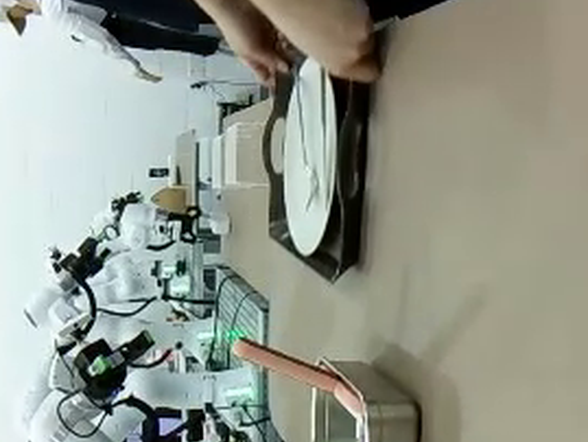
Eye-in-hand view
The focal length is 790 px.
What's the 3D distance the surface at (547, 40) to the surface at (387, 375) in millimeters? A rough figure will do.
About 402 mm.
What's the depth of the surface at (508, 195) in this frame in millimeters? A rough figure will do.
About 561 mm.
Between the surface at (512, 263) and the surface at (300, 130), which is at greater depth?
The surface at (300, 130).
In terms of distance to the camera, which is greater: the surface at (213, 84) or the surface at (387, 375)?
The surface at (213, 84).
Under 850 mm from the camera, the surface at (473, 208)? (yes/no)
Yes.
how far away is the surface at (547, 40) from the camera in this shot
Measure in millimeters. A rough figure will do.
About 511 mm.
